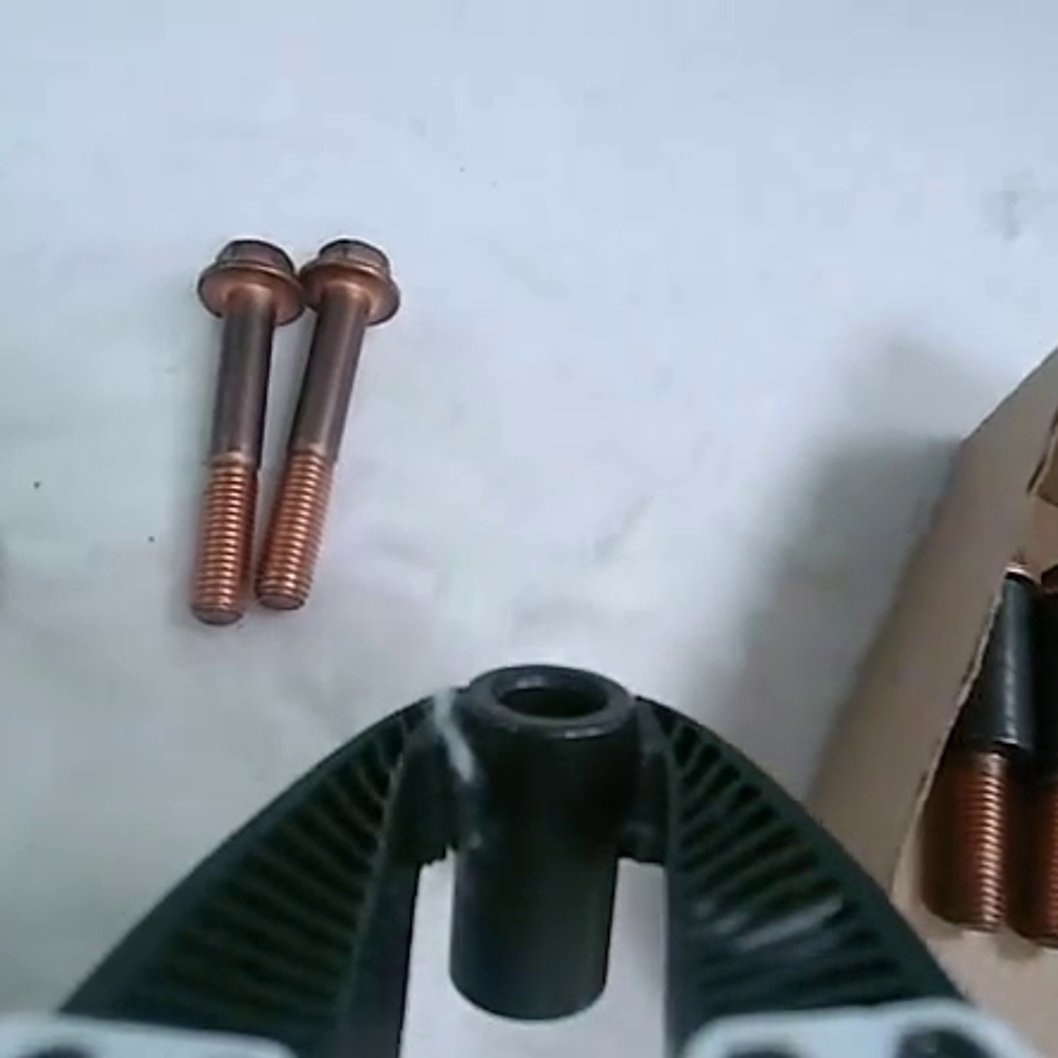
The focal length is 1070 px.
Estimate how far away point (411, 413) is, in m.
0.224
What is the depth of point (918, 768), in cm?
17.0
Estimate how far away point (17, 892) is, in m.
0.168
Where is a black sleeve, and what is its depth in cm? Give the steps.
Position in the image: (544, 868)
Edges: (544, 668), (544, 1021)
Span in pixels = 1021 - 668 = 353 px
Actual span ≈ 4.2 cm
Distance = focal length · actual span / span in pixels = 1070 · 4.2 / 353 = 12.7 cm
